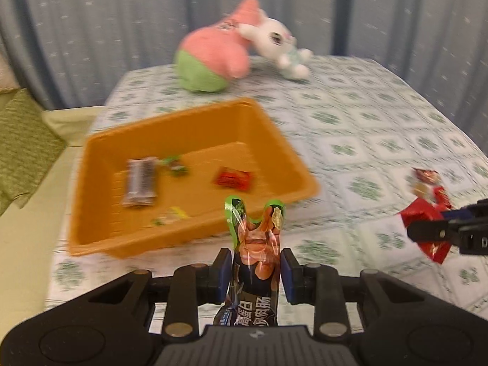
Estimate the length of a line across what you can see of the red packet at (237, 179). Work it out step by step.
True size ≈ 4.7 cm
Opposite edges: (217, 175), (251, 183)
Size in pixels = √((251 - 217)² + (183 - 175)²) = 35 px
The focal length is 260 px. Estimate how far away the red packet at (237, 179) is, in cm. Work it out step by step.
Distance from the camera = focal length × true size / size in pixels = 260 × 4.7 / 35 = 34.9 cm
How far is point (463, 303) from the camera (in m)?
0.23
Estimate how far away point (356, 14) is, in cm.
68.6
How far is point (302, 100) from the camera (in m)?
0.51
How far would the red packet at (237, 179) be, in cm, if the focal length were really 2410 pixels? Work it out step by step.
Distance from the camera = focal length × true size / size in pixels = 2410 × 4.7 / 35 = 323.6 cm
